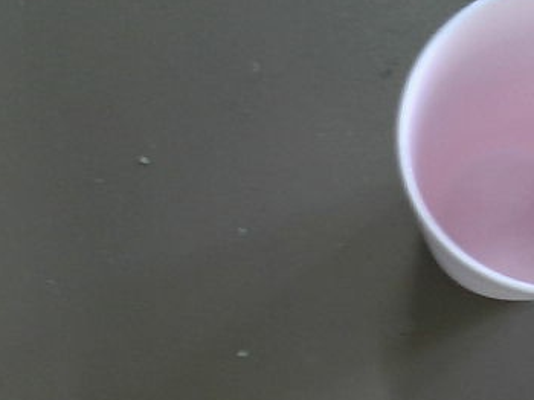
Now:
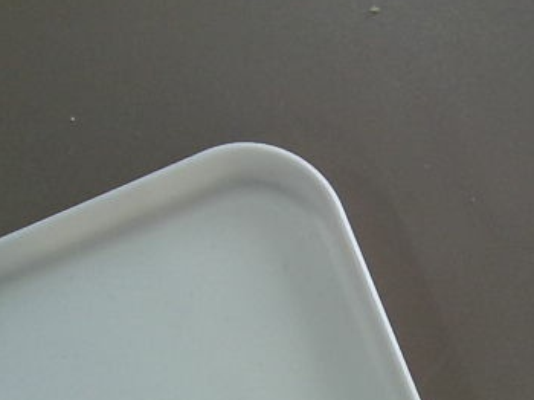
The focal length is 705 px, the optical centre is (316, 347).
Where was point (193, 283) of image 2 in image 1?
out of view
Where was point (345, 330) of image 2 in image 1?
out of view
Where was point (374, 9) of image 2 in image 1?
out of view
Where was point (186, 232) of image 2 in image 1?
out of view
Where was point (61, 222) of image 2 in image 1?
out of view
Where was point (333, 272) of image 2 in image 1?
out of view
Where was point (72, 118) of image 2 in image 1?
out of view
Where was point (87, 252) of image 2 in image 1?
out of view
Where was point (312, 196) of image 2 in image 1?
out of view
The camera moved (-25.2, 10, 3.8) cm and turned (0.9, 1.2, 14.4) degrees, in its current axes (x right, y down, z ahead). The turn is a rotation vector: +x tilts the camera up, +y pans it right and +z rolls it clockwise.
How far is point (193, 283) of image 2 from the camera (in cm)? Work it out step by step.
In image 1: out of view, so can't triangulate
Depth ≈ 24.1 cm
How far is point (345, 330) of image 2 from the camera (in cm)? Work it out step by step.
In image 1: out of view, so can't triangulate
Depth ≈ 23.4 cm
